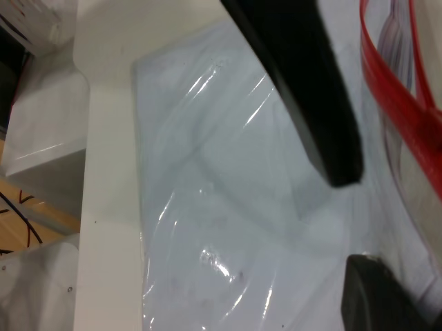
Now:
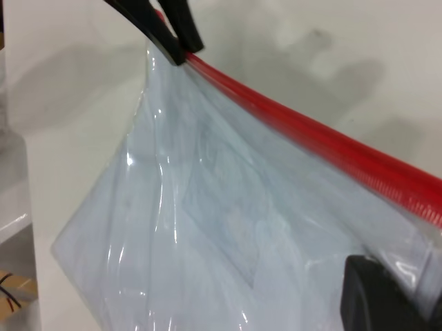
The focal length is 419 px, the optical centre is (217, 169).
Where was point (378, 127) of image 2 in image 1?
out of view
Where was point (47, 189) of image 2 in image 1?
[108, 159]
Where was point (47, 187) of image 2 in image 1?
[109, 158]
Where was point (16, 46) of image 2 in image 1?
out of view
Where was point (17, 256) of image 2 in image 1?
[46, 183]
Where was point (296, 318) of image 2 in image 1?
out of view
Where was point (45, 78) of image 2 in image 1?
[129, 15]
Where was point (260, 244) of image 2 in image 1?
out of view
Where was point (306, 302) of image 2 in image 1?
out of view
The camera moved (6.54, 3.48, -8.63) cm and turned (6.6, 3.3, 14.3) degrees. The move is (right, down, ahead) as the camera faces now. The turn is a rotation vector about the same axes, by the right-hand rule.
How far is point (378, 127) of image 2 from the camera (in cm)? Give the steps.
Same point in image 1: out of view, so can't triangulate
Depth by eye: about 26.6 cm
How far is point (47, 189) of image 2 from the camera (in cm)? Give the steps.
Same point in image 1: (108, 159)
Lens distortion: small
With the camera's turn undone = (108, 159) rotated by (-6.6, -3.3, -14.3) degrees = (88, 238)
Parallax in y = 238 - 189 = 49 px
Pixels from centre = 238 - 169 = 69 px
Depth = (focal length * move down - pixels from centre * move ahead) / parallax = (419 * 3.48 - 69 * (-8.63)) / 49 = (1458.12 - (-595.47)) / 49 = 2053.59 / 49 = 41.9 cm
